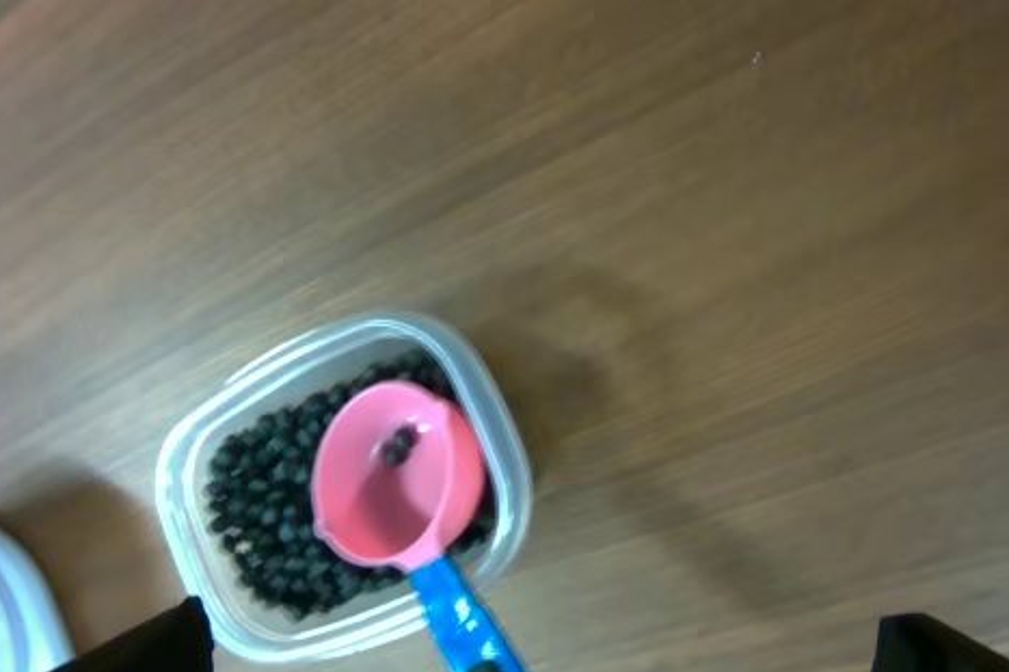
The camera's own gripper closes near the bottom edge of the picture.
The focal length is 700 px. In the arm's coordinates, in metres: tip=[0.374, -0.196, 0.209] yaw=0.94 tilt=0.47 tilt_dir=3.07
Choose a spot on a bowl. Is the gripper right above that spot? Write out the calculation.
Bowl: pixel (323, 357)
Where the gripper would land: (684, 449)
Offset right in the picture ≈ -0.139 m
Offset up in the picture ≈ 0.039 m
Picture right, in the arm's axes = (cos(yaw), sin(yaw)) = (cos(0.94), sin(0.94)) = (0.590, 0.808)
Picture up, in the arm's axes = (-sin(yaw), cos(yaw)) = (-0.808, 0.590)
Move = offset right × picture right + offset up × picture up = -0.139 × (0.590, 0.808) + 0.039 × (-0.808, 0.590) = (-0.114, -0.089) m
Goal = tip + move = (0.374, -0.196) + (-0.114, -0.089) = (0.260, -0.285) m
Distance to move = √((-0.114)² + (-0.089)²) = 0.145 m
Lined up (within 0.02 m)? 0.145 ≥ 0.02, so no
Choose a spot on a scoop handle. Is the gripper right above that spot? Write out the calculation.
Scoop handle: pixel (485, 666)
Where the gripper would land: (684, 449)
Offset right in the picture ≈ -0.056 m
Offset up in the picture ≈ -0.063 m
Picture right, in the arm's axes = (cos(yaw), sin(yaw)) = (cos(0.94), sin(0.94)) = (0.590, 0.808)
Picture up, in the arm's axes = (-sin(yaw), cos(yaw)) = (-0.808, 0.590)
Move = offset right × picture right + offset up × picture up = -0.056 × (0.590, 0.808) + (-0.063) × (-0.808, 0.590) = (0.018, -0.082) m
Goal = tip + move = (0.374, -0.196) + (0.018, -0.082) = (0.392, -0.278) m
Distance to move = √(0.018² + (-0.082)²) = 0.084 m
Lined up (within 0.02 m)? 0.084 ≥ 0.02, so no
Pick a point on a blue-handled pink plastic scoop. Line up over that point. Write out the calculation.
Blue-handled pink plastic scoop: pixel (394, 506)
Where the gripper would land: (684, 449)
Offset right in the picture ≈ -0.119 m
Offset up in the picture ≈ -0.025 m
Picture right, in the arm's axes = (cos(yaw), sin(yaw)) = (cos(0.94), sin(0.94)) = (0.590, 0.808)
Picture up, in the arm's axes = (-sin(yaw), cos(yaw)) = (-0.808, 0.590)
Move = offset right × picture right + offset up × picture up = -0.119 × (0.590, 0.808) + (-0.025) × (-0.808, 0.590) = (-0.050, -0.111) m
Goal = tip + move = (0.374, -0.196) + (-0.050, -0.111) = (0.324, -0.307) m
Distance to move = √((-0.050)² + (-0.111)²) = 0.122 m
Lined up already (within 0.02 m)? 0.122 ≥ 0.02, so no
